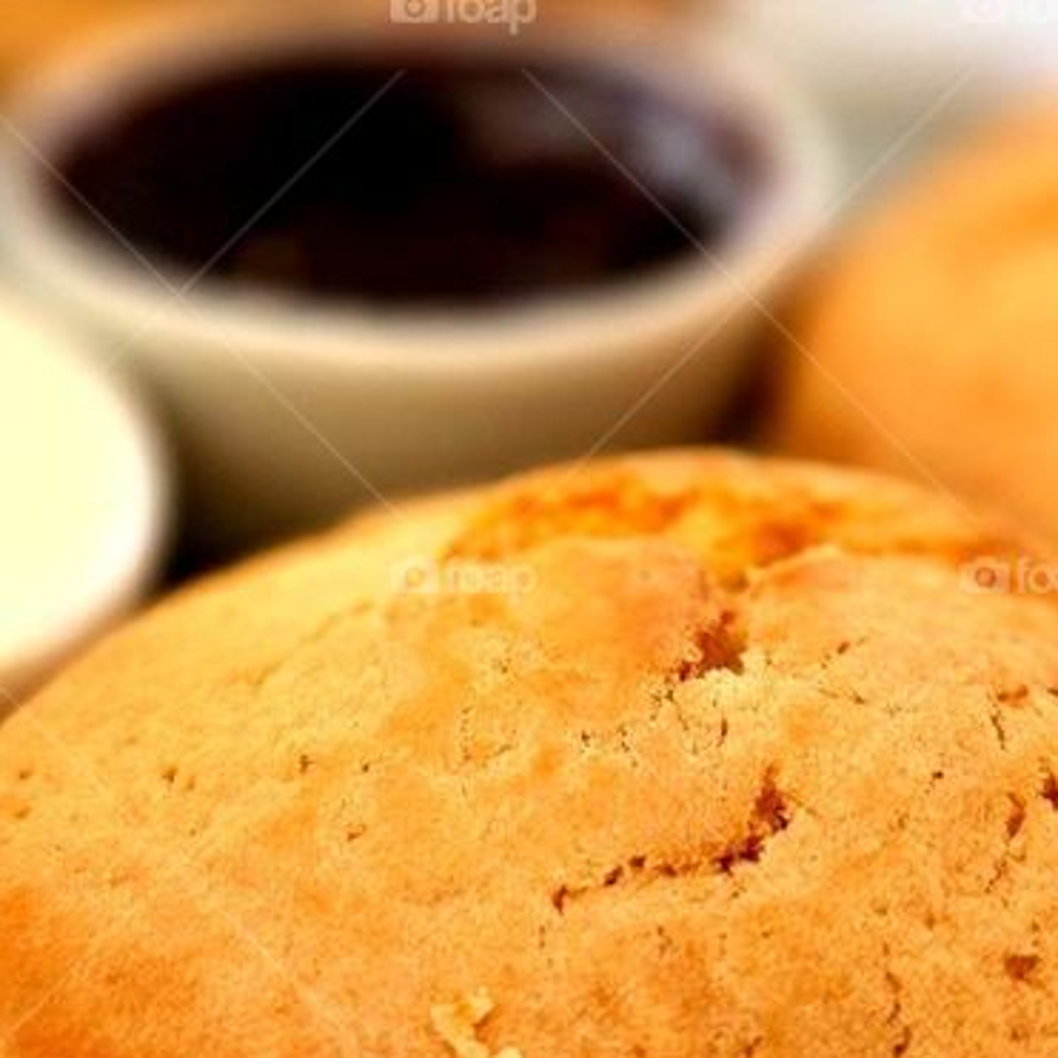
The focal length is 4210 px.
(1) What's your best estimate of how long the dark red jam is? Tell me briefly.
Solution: The longest measurement of the dark red jam is around 5 cm.
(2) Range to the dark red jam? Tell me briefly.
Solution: Relative to the camera, the dark red jam sits at a depth of 32 cm.
